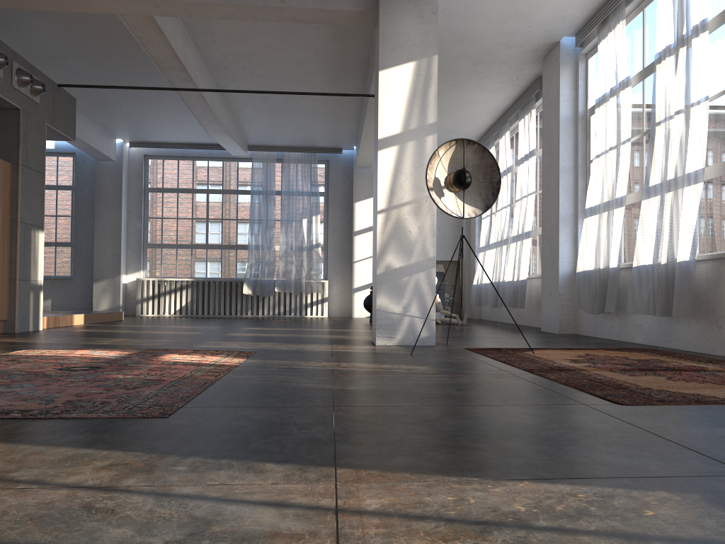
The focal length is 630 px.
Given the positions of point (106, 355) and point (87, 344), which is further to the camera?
point (87, 344)

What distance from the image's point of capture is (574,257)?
8.47 meters

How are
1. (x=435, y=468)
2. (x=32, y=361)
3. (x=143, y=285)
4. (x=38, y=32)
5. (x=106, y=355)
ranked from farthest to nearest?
(x=143, y=285) → (x=38, y=32) → (x=106, y=355) → (x=32, y=361) → (x=435, y=468)

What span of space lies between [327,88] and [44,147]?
443cm

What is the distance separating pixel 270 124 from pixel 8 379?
10.1 meters

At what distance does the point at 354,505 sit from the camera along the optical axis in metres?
1.39

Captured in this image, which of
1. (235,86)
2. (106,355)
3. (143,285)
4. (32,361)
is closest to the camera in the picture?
(32,361)

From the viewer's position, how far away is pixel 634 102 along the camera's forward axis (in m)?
7.12

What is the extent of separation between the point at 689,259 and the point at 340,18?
4.16 meters

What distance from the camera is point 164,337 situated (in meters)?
6.97

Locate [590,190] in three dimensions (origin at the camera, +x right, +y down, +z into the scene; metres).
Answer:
(2.50, -1.18, 7.81)

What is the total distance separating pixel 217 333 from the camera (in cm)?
772

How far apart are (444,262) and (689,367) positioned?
11.0 m

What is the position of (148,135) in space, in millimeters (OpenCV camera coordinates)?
(-5277, -3285, 13728)

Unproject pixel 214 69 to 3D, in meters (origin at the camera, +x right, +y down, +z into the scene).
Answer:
(-2.70, -3.34, 9.70)

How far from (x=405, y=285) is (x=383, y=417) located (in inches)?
148

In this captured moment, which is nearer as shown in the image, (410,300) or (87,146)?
(410,300)

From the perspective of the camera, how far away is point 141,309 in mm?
14536

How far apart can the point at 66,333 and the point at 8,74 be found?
3081 millimetres

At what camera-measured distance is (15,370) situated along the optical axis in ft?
12.1

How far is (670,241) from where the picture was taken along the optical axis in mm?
5791

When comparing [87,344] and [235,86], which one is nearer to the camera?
[87,344]

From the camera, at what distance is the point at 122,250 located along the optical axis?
1423cm
